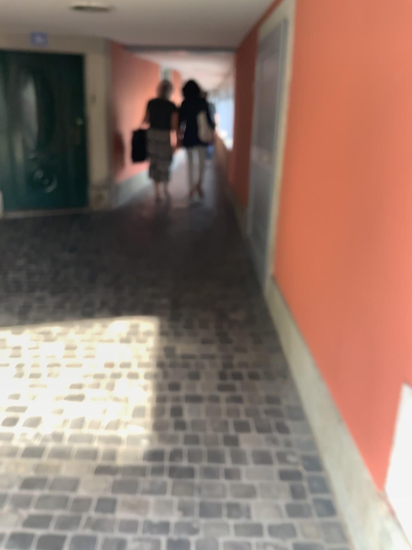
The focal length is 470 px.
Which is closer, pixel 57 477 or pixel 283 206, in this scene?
pixel 57 477

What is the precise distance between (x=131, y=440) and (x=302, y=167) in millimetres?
1680

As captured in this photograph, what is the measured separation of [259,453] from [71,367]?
115 cm

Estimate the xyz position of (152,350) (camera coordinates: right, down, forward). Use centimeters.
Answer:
(-31, 48, 278)

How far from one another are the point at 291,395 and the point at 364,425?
33.2 inches

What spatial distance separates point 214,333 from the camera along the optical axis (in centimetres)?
301

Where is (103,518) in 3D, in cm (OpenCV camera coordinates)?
(-37, 89, 168)

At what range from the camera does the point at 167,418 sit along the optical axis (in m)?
2.20

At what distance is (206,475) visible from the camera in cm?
189

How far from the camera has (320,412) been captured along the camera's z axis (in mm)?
2086

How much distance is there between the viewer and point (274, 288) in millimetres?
3305

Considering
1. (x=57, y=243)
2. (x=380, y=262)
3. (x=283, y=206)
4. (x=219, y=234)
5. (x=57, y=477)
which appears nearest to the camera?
(x=380, y=262)

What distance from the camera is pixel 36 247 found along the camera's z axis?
14.8ft

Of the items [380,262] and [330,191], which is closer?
[380,262]

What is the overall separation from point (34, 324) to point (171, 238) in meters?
2.04

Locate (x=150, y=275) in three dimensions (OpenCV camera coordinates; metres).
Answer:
(-0.46, 0.05, 3.88)

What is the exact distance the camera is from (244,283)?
3.80 meters

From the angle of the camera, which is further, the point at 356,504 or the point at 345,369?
the point at 345,369

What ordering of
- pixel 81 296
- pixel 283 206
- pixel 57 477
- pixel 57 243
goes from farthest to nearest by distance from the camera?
1. pixel 57 243
2. pixel 81 296
3. pixel 283 206
4. pixel 57 477

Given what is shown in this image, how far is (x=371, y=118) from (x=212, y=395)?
1.50 m

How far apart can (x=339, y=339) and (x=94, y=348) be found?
1.49 metres

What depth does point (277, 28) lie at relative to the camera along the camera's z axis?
3426mm

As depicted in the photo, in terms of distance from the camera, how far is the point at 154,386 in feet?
7.99
